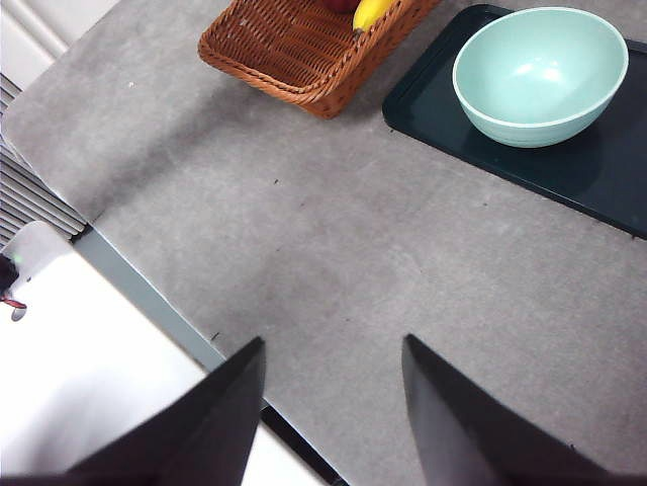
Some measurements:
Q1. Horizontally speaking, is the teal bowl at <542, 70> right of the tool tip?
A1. Yep.

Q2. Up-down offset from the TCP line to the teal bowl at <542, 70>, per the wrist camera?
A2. The gripper's vertical error to the teal bowl at <542, 70>, expressed in its own frame, is 67 mm up.

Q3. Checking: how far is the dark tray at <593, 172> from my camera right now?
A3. The depth of the dark tray at <593, 172> is 345 mm.

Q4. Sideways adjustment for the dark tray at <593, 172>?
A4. I need to move sideways to line up with the dark tray at <593, 172>, and the move is 197 mm to the right.

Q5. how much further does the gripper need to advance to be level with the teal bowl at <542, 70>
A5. The remaining forward travel before the fingers are even with the teal bowl at <542, 70> is 308 mm.

